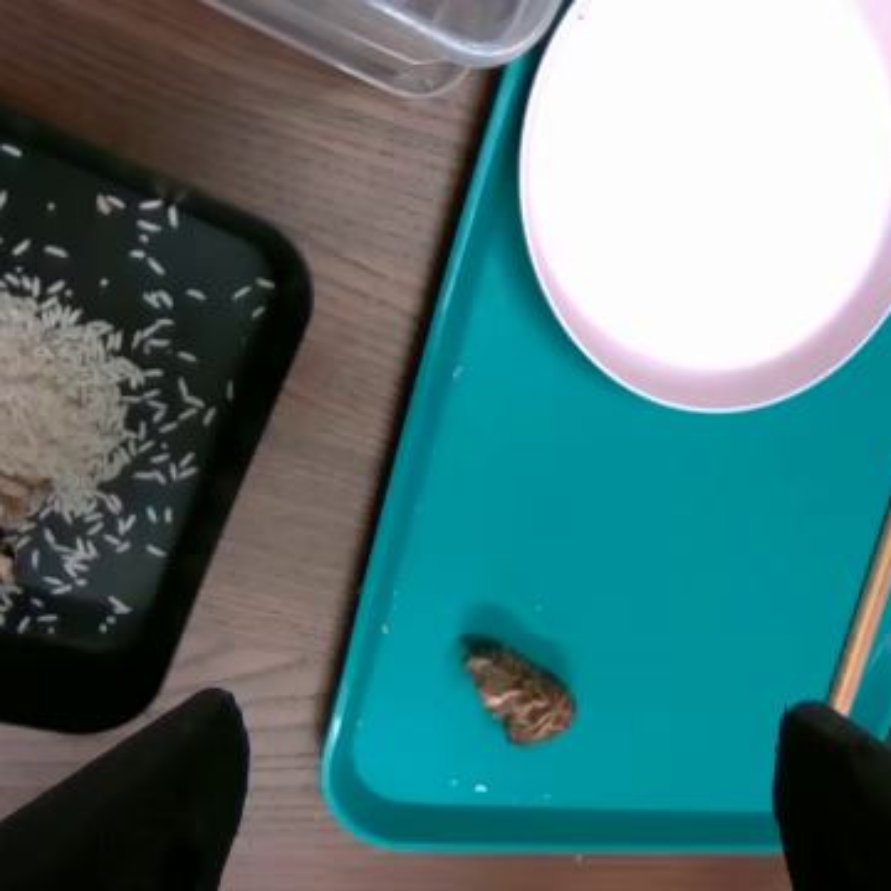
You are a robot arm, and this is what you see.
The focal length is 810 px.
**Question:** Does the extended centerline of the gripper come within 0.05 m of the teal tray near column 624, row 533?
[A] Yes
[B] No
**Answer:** [B] No

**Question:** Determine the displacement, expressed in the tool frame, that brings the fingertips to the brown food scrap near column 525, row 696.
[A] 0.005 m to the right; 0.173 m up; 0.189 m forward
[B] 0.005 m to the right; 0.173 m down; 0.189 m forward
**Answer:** [B] 0.005 m to the right; 0.173 m down; 0.189 m forward

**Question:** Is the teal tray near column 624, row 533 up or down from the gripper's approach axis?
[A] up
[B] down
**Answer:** [B] down

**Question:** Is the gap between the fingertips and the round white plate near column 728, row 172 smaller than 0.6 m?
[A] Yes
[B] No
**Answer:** [A] Yes

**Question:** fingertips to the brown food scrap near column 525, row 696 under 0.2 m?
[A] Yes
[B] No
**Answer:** [B] No

